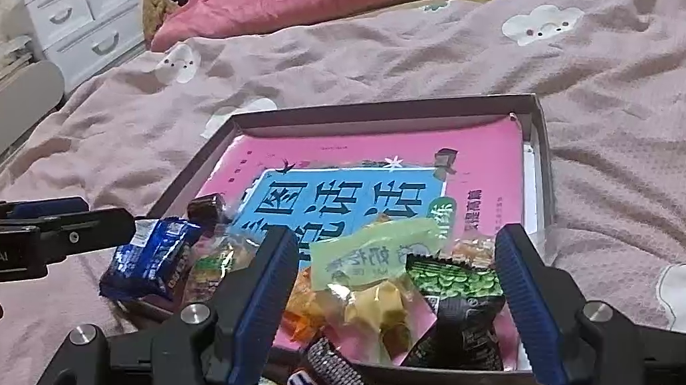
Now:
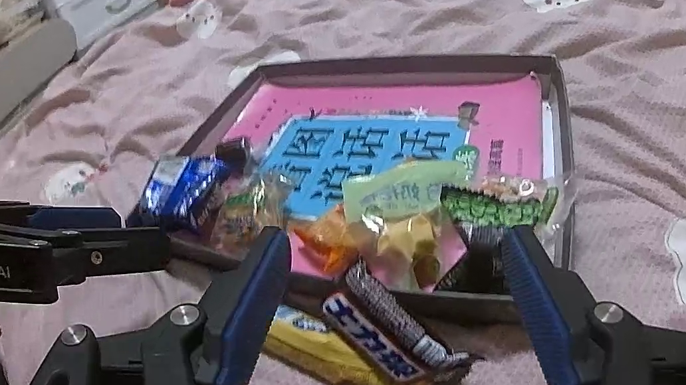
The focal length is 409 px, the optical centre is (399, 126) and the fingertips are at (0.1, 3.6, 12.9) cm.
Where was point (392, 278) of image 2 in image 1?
[362, 348]
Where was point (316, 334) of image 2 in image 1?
out of view
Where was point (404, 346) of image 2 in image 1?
out of view
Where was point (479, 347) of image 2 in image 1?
out of view
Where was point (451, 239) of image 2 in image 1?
[422, 307]
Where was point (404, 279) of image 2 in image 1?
[373, 350]
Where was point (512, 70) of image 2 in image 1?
[491, 111]
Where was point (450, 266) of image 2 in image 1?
[422, 334]
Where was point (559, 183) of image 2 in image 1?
[541, 234]
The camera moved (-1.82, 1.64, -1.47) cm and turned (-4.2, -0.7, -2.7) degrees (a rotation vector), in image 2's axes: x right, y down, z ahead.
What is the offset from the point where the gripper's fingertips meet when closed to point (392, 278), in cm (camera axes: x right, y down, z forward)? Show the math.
Match in image 1: (362, 348)
Lens distortion: too large to triangulate
Depth ≈ 20.8 cm
Right of the camera ≈ -0.4 cm
Down from the camera ≈ 8.1 cm
Offset = (right, down, depth) − fingertips = (-0.4, 8.1, 20.8) − (0.1, 3.6, 12.9) = (-0.5, 4.5, 7.9) cm
Between the fingers? no
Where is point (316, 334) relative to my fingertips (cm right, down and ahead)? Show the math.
Match in image 1: out of view, so can't triangulate
Depth ≈ 18.2 cm
Right of the camera ≈ -4.2 cm
Down from the camera ≈ 10.3 cm
Offset = (right, down, depth) − fingertips = (-4.2, 10.3, 18.2) − (0.1, 3.6, 12.9) = (-4.3, 6.7, 5.3) cm
Between the fingers? no
